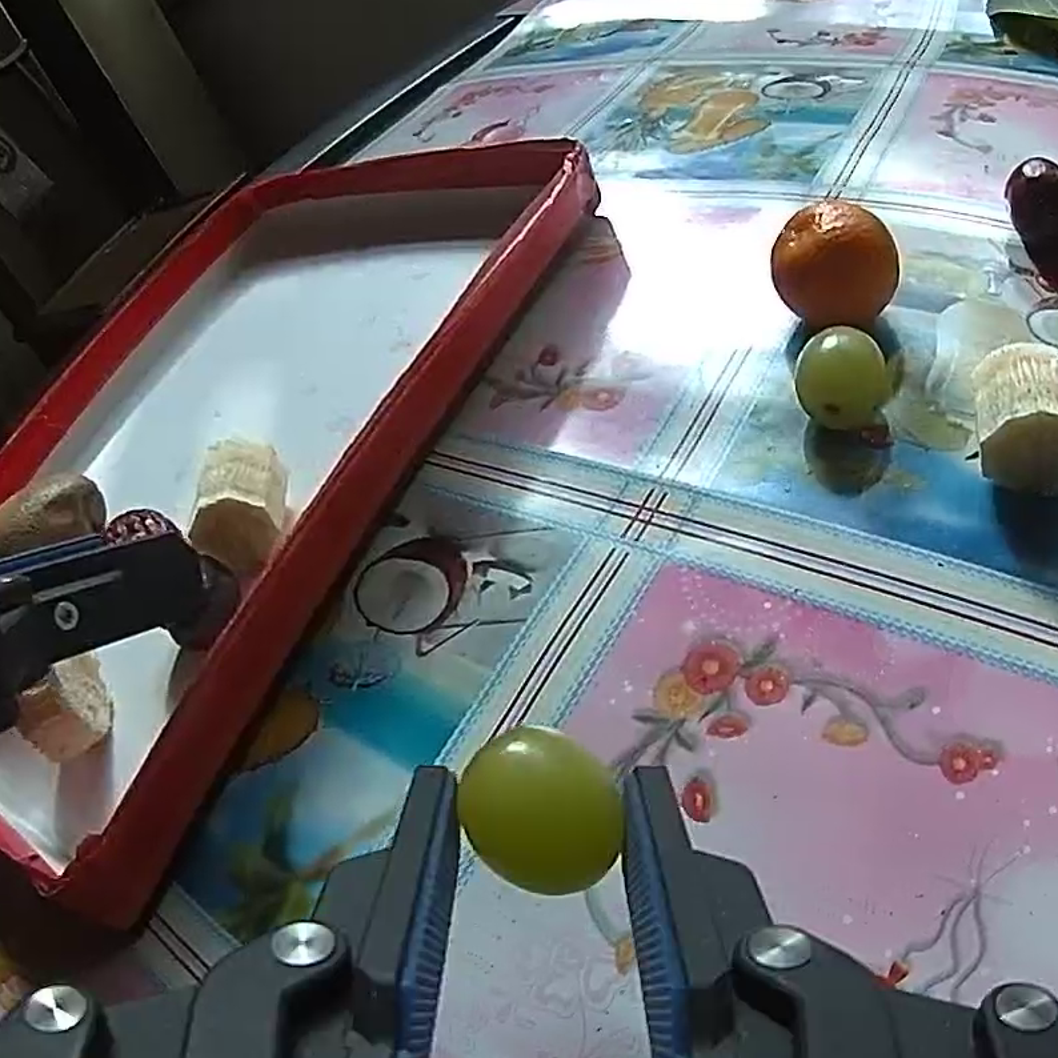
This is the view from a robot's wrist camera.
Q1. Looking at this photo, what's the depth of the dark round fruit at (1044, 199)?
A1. About 8 inches.

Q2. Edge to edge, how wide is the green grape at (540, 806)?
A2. About 1 inch.

